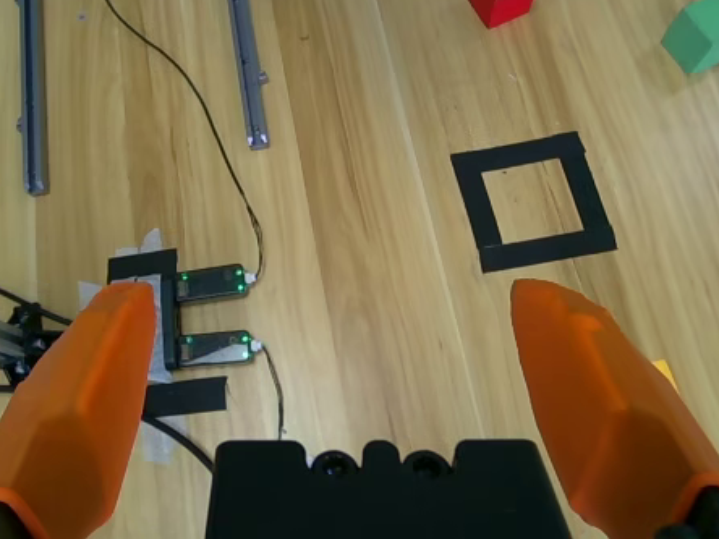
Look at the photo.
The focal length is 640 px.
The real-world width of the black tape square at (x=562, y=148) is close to ten centimetres.
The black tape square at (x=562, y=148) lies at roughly fifty centimetres from the camera.
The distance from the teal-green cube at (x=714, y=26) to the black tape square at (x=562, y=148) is fourteen centimetres.
